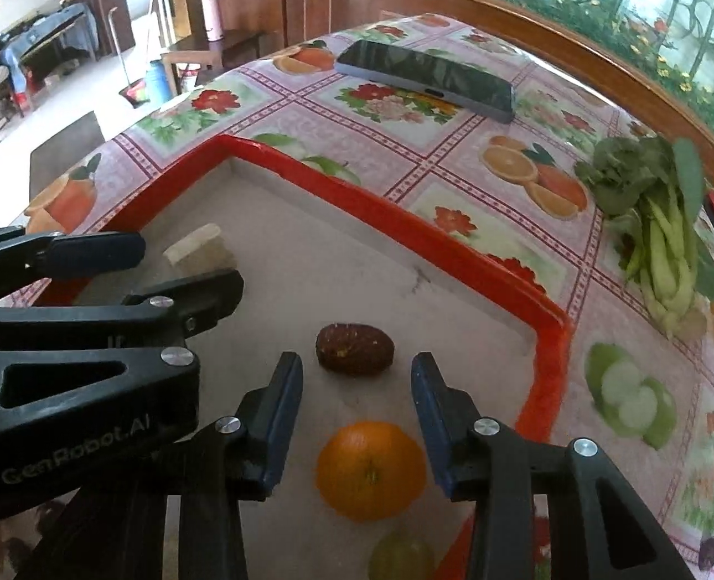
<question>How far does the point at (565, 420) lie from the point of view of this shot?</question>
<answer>It's roughly 12.8 centimetres from the lens.</answer>
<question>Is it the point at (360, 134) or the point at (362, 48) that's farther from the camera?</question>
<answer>It's the point at (362, 48).</answer>
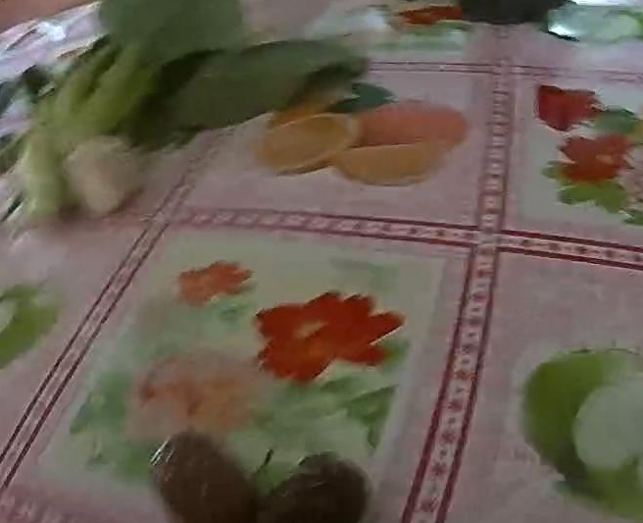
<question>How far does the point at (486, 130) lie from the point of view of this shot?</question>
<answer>It's roughly 23.1 centimetres from the lens.</answer>
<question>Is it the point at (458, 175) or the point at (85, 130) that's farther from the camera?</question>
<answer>It's the point at (85, 130).</answer>
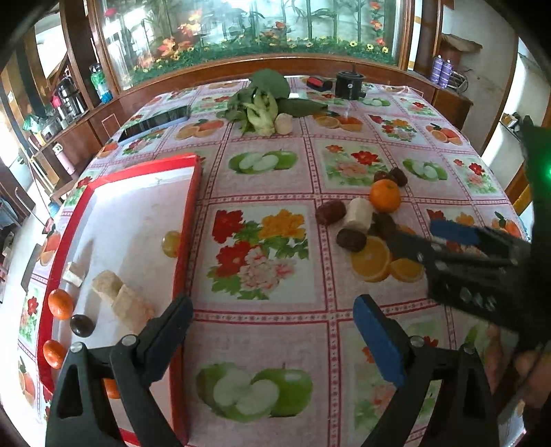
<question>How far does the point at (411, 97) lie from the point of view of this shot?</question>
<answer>It's roughly 37.5 centimetres from the lens.</answer>
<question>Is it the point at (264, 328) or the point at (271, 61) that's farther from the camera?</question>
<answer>It's the point at (271, 61).</answer>
